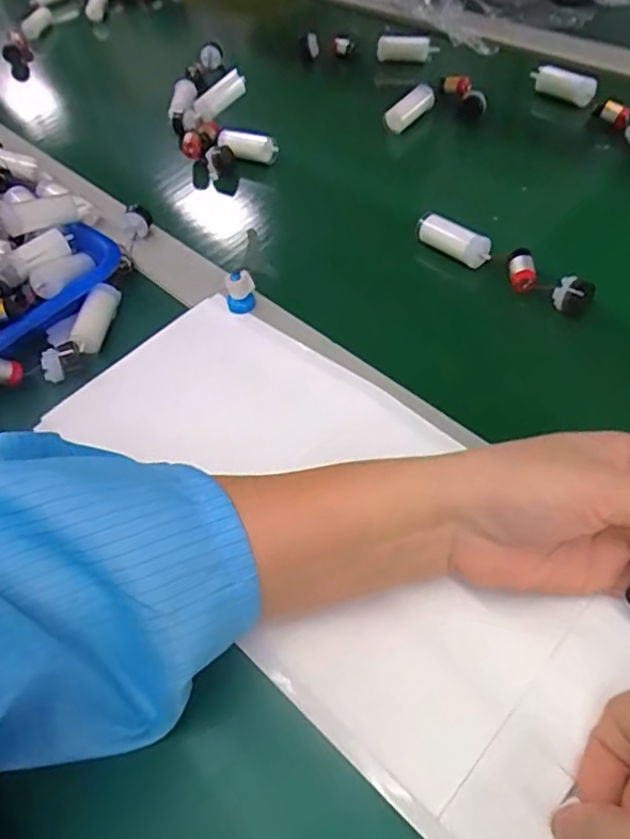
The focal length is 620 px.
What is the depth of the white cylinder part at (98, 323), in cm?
41.8
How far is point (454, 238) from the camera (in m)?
0.428
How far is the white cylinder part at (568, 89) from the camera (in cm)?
55.4
